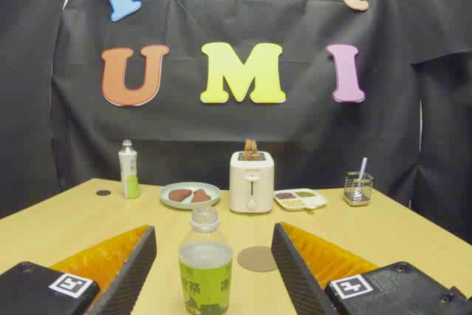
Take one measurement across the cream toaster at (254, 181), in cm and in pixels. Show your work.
True size: about 11.2 cm
Edges: (230, 181), (273, 182)
Size in pixels = sqrt((273 - 230)^2 + (182 - 181)^2) = 43 px
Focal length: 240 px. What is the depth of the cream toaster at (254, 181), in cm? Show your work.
Depth = focal length * true size / size in pixels = 240 * 11.2 / 43 = 62.5 cm
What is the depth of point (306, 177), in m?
0.900
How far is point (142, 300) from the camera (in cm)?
22.7
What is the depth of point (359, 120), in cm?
89.9
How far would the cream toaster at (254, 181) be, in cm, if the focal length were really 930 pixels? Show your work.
Depth = focal length * true size / size in pixels = 930 * 11.2 / 43 = 242.2 cm
